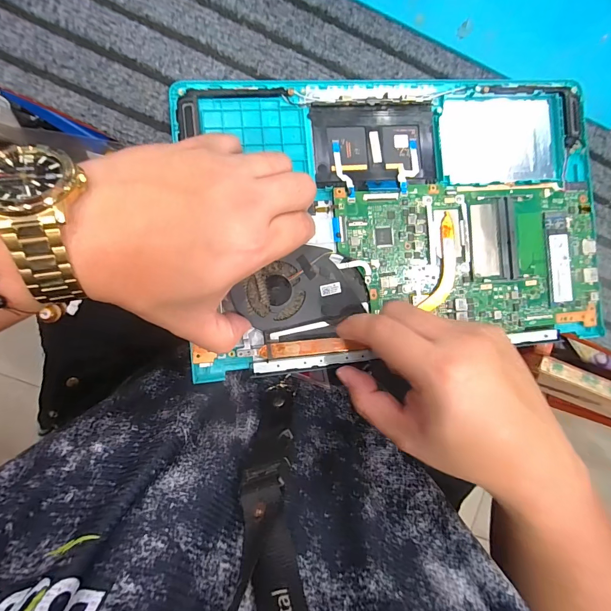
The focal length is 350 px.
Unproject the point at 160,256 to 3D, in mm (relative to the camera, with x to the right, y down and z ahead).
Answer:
(-73, -25, 176)

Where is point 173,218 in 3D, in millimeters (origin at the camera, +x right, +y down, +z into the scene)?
(-65, -43, 173)

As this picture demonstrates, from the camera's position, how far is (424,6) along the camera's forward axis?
0.991 feet

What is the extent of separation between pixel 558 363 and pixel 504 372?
16.9 centimetres

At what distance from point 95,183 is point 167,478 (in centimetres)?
16.5

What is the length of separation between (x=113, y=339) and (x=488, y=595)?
407 millimetres

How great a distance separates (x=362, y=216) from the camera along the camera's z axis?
285mm

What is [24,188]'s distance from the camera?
15.1 centimetres

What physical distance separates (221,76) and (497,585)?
0.403 m

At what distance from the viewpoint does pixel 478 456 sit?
20.1 centimetres

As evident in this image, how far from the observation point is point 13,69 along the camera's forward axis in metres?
0.256

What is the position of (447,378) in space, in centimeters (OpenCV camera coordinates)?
(7.8, 4.0, 19.7)

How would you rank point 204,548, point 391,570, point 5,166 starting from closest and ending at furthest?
point 5,166 < point 204,548 < point 391,570

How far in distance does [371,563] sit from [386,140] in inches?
11.96

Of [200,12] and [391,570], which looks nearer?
[391,570]

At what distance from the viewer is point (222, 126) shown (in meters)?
0.276

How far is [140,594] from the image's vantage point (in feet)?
0.507

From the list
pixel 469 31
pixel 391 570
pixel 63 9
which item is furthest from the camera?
pixel 469 31

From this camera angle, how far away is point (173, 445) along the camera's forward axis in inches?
8.40

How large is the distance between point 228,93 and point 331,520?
1.058 ft

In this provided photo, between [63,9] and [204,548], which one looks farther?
[63,9]

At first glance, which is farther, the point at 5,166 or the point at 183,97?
the point at 183,97

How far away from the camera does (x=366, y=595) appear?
0.654 ft
